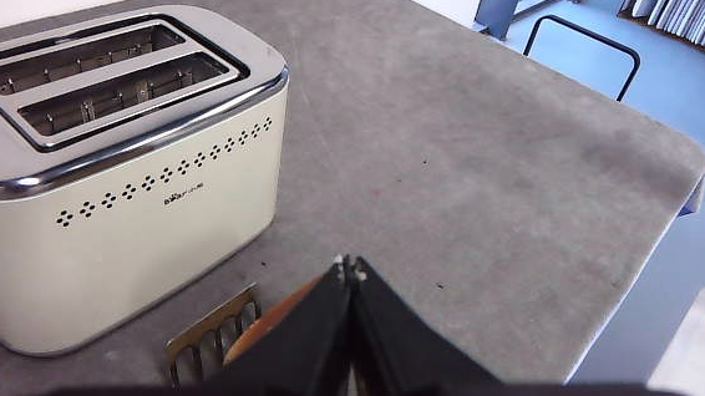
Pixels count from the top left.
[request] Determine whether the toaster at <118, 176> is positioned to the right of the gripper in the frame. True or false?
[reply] false
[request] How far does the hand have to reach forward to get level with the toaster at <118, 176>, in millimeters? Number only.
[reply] 203
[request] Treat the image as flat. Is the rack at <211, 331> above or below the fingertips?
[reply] below
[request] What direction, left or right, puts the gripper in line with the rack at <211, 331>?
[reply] left
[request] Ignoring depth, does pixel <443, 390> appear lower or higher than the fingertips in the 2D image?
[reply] lower
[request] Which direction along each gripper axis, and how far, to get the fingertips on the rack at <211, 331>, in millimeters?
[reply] left 103, down 194, forward 235
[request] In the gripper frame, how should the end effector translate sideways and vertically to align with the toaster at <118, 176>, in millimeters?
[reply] left 140, down 56
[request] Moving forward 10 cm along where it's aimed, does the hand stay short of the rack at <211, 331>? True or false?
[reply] true
